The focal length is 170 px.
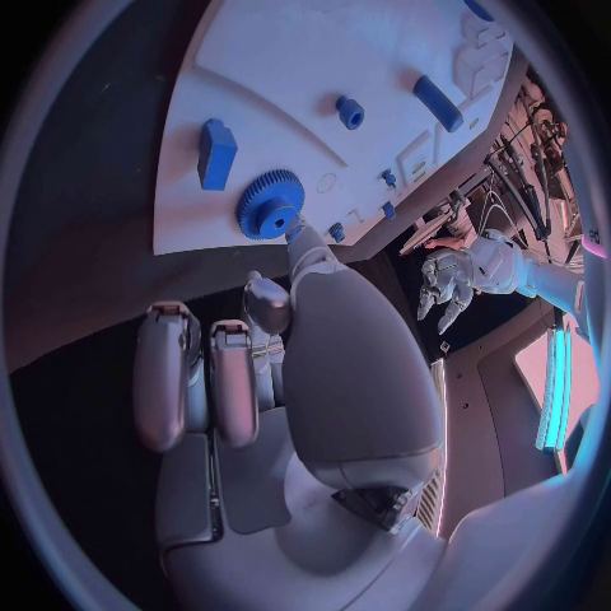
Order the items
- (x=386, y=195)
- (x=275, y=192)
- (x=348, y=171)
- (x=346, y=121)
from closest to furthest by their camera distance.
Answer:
(x=346, y=121) < (x=275, y=192) < (x=348, y=171) < (x=386, y=195)

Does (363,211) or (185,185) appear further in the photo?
(363,211)

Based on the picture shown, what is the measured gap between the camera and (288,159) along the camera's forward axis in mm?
112

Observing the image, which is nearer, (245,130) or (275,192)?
(245,130)

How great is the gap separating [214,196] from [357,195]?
0.18 meters

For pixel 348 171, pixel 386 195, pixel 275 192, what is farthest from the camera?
pixel 386 195

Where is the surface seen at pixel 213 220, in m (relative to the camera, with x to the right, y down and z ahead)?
(-0.074, -0.057, 0.128)

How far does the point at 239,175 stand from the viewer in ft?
0.34

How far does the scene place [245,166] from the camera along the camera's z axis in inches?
3.91

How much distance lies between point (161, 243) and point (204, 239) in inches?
1.59

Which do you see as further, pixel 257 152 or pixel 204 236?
pixel 204 236

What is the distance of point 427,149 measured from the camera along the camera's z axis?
0.512 ft

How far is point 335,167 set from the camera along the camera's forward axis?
0.14 m

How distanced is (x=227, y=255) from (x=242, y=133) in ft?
0.42

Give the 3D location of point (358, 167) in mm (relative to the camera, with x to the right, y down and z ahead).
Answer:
(61, -117, 154)

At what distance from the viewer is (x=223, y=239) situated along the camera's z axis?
0.16 m

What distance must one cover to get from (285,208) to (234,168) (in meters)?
0.04

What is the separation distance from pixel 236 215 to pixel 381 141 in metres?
0.15

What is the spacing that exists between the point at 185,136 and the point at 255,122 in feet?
0.13

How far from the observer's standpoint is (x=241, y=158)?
0.303 ft

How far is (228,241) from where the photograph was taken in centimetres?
16.3

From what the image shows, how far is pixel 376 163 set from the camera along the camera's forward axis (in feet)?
0.52

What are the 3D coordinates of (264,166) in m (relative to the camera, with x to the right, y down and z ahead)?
(-0.026, -0.081, 0.107)
